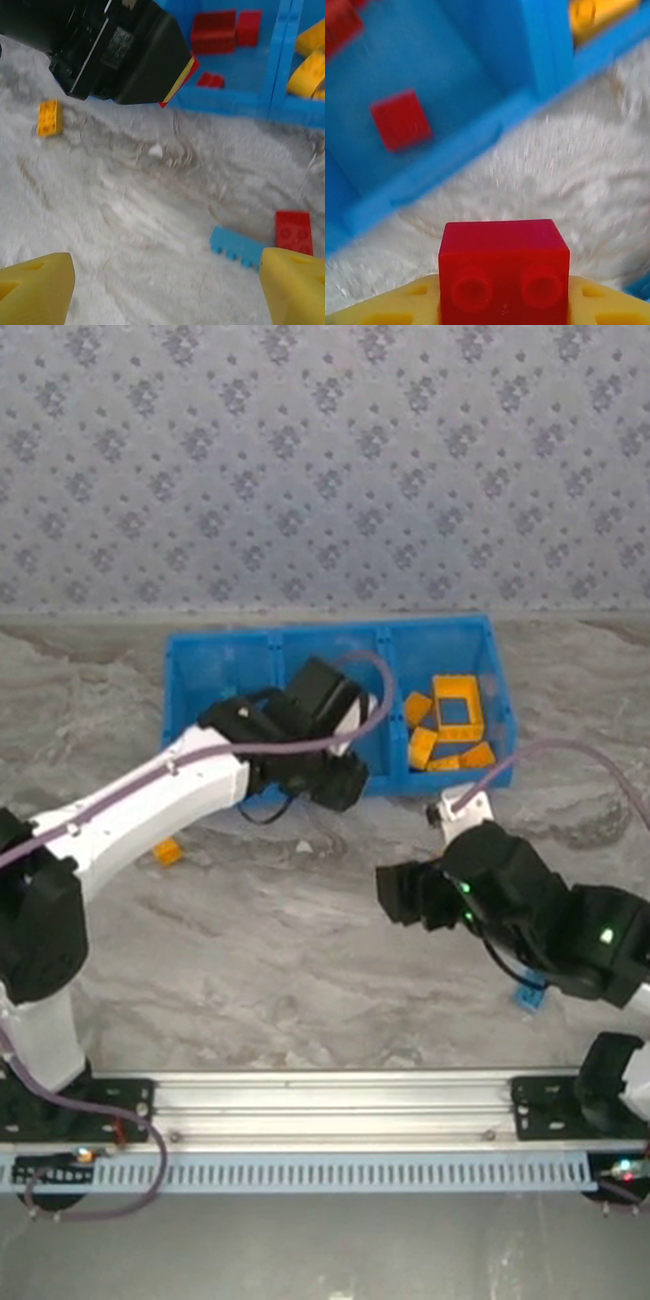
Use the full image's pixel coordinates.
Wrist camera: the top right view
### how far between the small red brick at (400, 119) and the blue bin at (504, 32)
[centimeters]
9.0 centimeters

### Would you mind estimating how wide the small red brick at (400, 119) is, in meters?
0.032 meters

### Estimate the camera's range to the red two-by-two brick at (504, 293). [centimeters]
7.7 centimeters

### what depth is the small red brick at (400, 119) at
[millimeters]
213 millimeters

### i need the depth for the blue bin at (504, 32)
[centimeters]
16.5 centimeters

